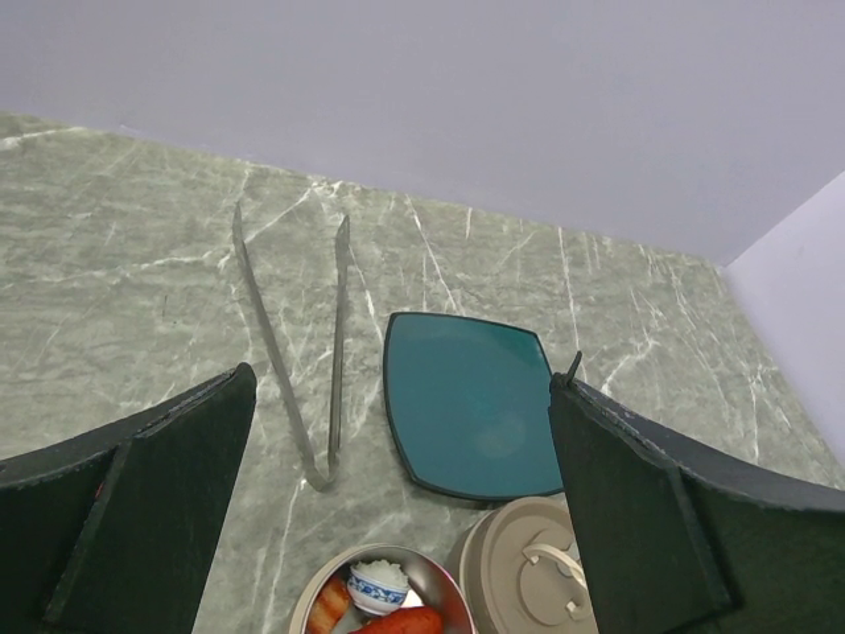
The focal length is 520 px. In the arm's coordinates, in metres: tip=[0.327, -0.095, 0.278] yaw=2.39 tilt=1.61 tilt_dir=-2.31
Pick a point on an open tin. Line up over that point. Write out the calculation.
Open tin: pixel (306, 606)
Spot straight below the gripper: (251, 596)
Gap right in the picture ≈ 0.025 m
Gap up in the picture ≈ -0.014 m
Picture right, in the arm's axes = (cos(yaw), sin(yaw)) = (cos(2.39), sin(2.39)) = (-0.731, 0.683)
Picture up, in the arm's axes = (-sin(yaw), cos(yaw)) = (-0.683, -0.731)
Move = gap right × picture right + gap up × picture up = 0.025 × (-0.731, 0.683) + (-0.014) × (-0.683, -0.731) = (-0.009, 0.027) m
Goal = tip + move = (0.327, -0.095) + (-0.009, 0.027) = (0.318, -0.068) m
Length of the move = √((-0.009)² + 0.027²) = 0.028 m
Lined up already (within 0.02 m)? 0.028 ≥ 0.02, so no
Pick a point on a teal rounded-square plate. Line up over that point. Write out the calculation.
Teal rounded-square plate: pixel (469, 403)
Spot straight below the gripper: (251, 596)
Gap right in the picture ≈ 0.156 m
Gap up in the picture ≈ 0.174 m
Picture right, in the arm's axes = (cos(yaw), sin(yaw)) = (cos(2.39), sin(2.39)) = (-0.731, 0.683)
Picture up, in the arm's axes = (-sin(yaw), cos(yaw)) = (-0.683, -0.731)
Move = gap right × picture right + gap up × picture up = 0.156 × (-0.731, 0.683) + 0.174 × (-0.683, -0.731) = (-0.233, -0.021) m
Goal = tip + move = (0.327, -0.095) + (-0.233, -0.021) = (0.094, -0.116) m
Length of the move = √((-0.233)² + (-0.021)²) = 0.234 m
Lined up already (within 0.02 m)? 0.234 ≥ 0.02, so no
